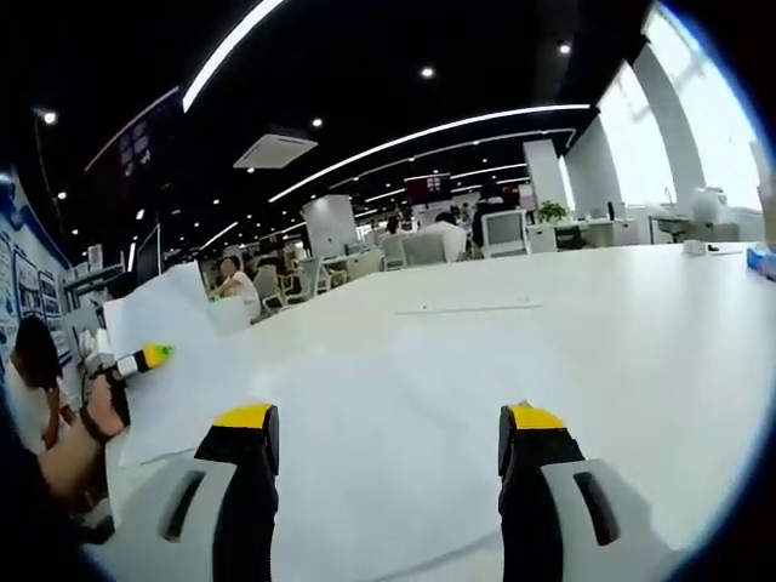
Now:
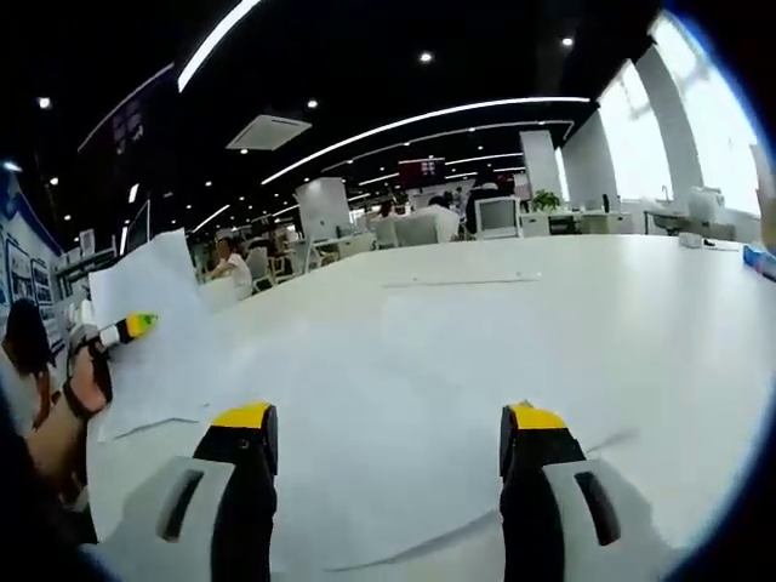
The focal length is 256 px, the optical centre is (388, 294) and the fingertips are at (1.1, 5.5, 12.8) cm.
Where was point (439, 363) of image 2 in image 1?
[447, 393]
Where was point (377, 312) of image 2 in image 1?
[387, 337]
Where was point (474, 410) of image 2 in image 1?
[479, 437]
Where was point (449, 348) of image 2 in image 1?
[456, 378]
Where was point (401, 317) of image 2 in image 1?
[411, 341]
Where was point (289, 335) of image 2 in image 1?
[300, 361]
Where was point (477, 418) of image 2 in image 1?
[481, 446]
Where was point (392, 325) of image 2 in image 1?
[401, 350]
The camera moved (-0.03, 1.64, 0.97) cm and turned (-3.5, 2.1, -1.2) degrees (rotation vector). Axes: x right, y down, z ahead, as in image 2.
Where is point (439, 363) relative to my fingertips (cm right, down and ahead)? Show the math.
In image 1: (447, 393)
Lens distortion: too large to triangulate
Depth ≈ 21.4 cm
Right of the camera ≈ 4.4 cm
Down from the camera ≈ 6.0 cm
From the fingertips = (right, down, depth) - fingertips = (4.4, 6.0, 21.4) - (1.1, 5.5, 12.8) = (3.3, 0.5, 8.6) cm
Between the fingers? no
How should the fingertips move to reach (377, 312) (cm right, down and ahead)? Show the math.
In image 1: (387, 337)
Lens distortion: small
With the camera's turn undone = (387, 337) rotated by (3.5, -2.1, 1.2) degrees = (377, 321)
Disparity in y = 321 - 312 = 9 px, too small to triangulate
Depth ≈ 36.9 cm
Right of the camera = (x - centre x) * depth / focal length = (377 - 388) * 36.9 / 256 = -1.6 cm
Down from the camera = (y - centre y) * depth / focal length = (312 - 294) * 36.9 / 256 = 2.6 cm
From the fingertips = (right, down, depth) - fingertips = (-1.6, 2.6, 36.9) - (1.1, 5.5, 12.8) = (-2.7, -2.9, 24.1) cm
Between the fingers? no
